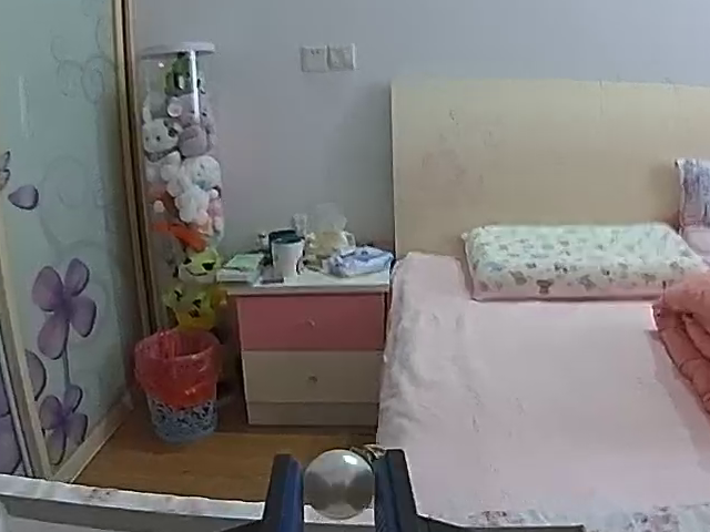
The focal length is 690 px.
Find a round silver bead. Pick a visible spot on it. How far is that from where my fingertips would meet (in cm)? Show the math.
Where the fingertips would meet: at (345, 490), depth ≈ 12.9 cm
Round silver bead: at (338, 483), depth ≈ 12.3 cm
Forward = object depth − fingertip depth = 12.3 − 12.9 = -0.6 cm
Right of the fingertips ≈ -0.1 cm
Down from the fingertips ≈ -0.3 cm
Total distance = √(forward² + right² + down²) = √((-0.6)² + (-0.1)² + (-0.3)²) = 0.7 cm
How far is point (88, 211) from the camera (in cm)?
195.5
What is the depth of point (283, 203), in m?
2.252
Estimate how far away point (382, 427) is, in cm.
121.8
